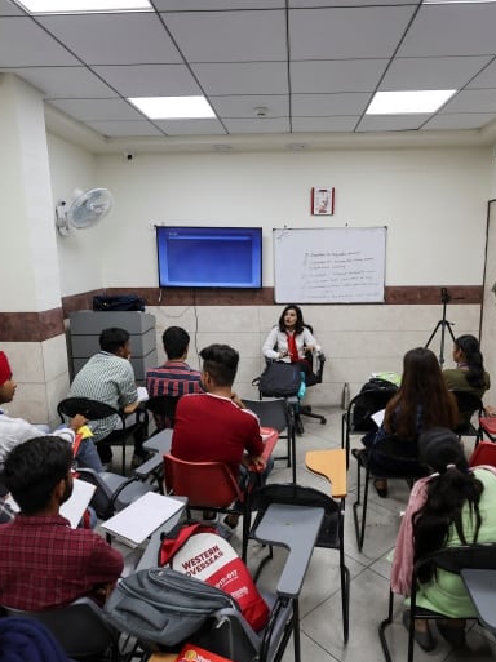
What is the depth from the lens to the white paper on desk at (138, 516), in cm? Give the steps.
Opposite edges: (117, 539), (175, 496)
Actual size parallel to the image plane ≈ 29.9 cm
Size in the image = √((175 - 117)² + (539 - 496)²) = 72 px
Focal length ≈ 430 px
Depth = focal length × actual size / size in the image = 430 × 29.9 / 72 = 178.6 cm
